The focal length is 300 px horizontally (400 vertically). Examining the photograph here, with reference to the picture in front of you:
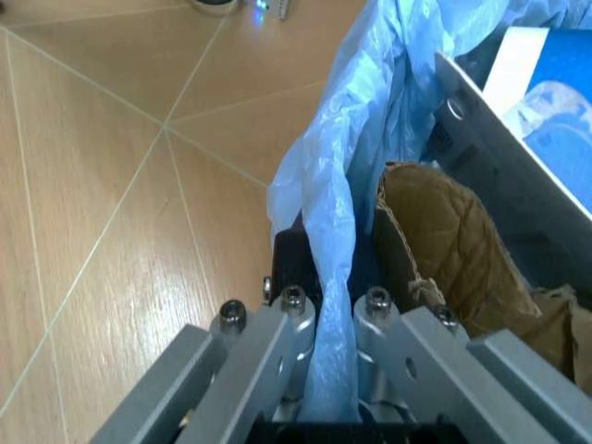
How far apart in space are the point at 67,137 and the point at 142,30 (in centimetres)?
14.8

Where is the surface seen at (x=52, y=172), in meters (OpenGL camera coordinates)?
(-0.263, 0.043, -0.322)

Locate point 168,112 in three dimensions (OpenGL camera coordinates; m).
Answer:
(-0.159, 0.107, -0.376)

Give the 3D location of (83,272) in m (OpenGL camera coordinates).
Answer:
(-0.214, -0.036, -0.301)

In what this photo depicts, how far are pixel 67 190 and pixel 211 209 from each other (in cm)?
15.2

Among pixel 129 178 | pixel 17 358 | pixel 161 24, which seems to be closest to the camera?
pixel 17 358

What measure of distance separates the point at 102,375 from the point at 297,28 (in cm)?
43.1

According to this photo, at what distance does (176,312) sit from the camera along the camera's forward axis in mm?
312

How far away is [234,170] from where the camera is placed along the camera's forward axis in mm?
374

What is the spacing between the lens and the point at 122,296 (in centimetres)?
30.4

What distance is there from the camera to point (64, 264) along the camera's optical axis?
0.299 meters

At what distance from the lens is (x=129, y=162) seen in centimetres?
34.6

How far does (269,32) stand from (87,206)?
30.7cm

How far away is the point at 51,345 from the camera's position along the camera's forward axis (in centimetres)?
27.7

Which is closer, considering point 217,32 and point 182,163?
point 182,163

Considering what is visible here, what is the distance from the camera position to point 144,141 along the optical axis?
357 mm

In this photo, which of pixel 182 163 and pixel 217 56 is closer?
pixel 182 163

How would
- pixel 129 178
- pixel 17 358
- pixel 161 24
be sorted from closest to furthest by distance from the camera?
pixel 17 358 < pixel 129 178 < pixel 161 24

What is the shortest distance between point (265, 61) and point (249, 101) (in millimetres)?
62

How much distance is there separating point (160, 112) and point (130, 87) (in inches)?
1.76

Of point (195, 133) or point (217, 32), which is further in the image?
point (217, 32)

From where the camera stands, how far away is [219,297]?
0.326m

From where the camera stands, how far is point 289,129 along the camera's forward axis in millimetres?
412
